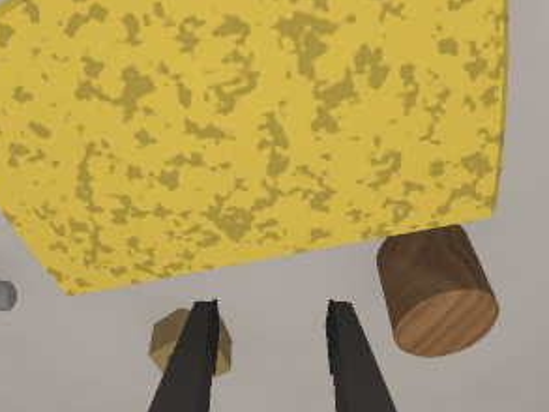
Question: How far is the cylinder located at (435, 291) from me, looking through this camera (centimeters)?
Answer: 9.6

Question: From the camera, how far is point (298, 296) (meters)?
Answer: 0.137

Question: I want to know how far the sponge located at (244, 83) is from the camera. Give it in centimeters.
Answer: 5.9

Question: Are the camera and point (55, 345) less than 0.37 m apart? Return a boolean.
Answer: True

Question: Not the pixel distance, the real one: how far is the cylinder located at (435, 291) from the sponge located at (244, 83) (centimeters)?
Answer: 6.8

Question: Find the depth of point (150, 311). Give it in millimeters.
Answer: 141

